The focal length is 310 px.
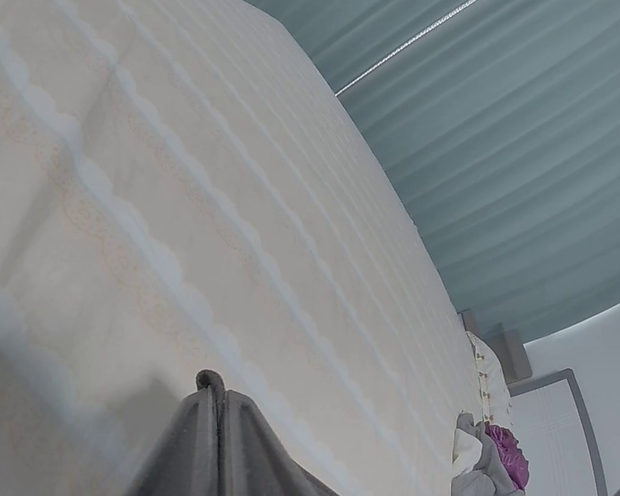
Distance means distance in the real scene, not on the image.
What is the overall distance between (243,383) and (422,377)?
41.7cm

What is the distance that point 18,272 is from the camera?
0.265ft

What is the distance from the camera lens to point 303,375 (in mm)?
217

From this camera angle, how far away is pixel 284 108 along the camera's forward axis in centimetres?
45.5

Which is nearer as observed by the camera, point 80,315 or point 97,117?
point 80,315

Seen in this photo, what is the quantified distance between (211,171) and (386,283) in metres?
0.361

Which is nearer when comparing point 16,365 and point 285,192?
point 16,365

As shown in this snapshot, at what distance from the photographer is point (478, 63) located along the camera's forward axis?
3.906 feet

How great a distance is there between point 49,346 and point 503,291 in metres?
1.981

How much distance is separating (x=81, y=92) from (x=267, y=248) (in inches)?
6.73

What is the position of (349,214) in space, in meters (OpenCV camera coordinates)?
(0.062, -0.052, 0.488)

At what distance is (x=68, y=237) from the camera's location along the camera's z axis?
0.105 m

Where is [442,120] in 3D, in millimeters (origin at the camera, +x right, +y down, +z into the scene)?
(614, -550, 1330)

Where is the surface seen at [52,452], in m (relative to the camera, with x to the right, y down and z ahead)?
(-0.082, 0.073, 0.070)

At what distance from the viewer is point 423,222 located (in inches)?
61.45

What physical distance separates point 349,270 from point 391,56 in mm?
1257

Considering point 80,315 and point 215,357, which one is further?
point 215,357

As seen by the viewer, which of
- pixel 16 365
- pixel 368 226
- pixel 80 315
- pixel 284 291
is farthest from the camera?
pixel 368 226

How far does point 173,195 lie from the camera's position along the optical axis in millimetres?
173

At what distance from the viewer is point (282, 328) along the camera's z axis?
0.216m

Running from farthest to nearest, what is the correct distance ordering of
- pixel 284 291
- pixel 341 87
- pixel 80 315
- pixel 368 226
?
pixel 341 87, pixel 368 226, pixel 284 291, pixel 80 315

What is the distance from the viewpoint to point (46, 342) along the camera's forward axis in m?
0.083

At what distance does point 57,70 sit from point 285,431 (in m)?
0.262
